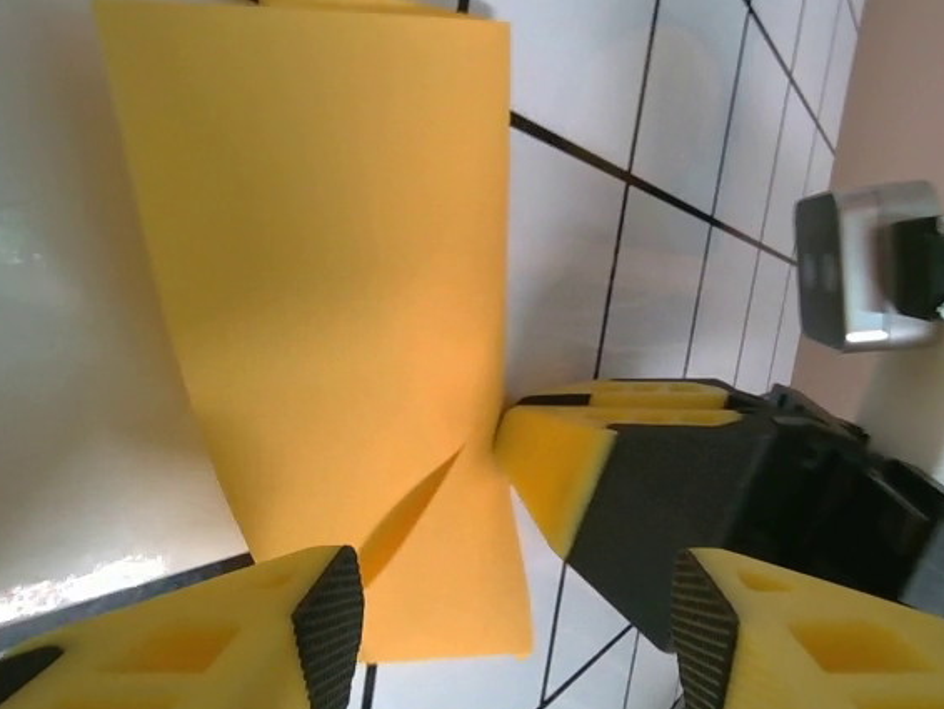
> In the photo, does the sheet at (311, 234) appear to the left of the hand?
Yes
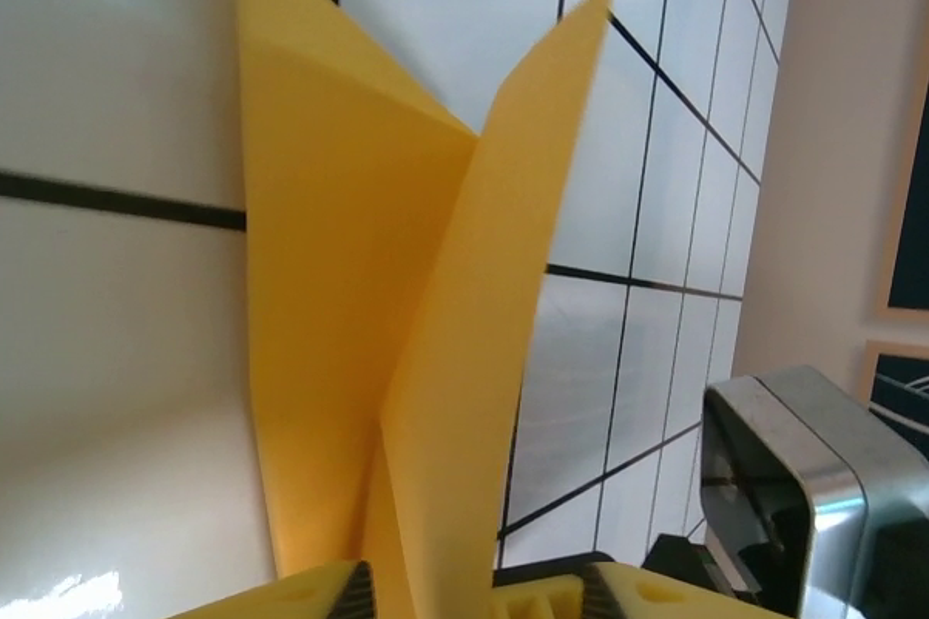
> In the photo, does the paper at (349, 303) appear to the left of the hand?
Yes
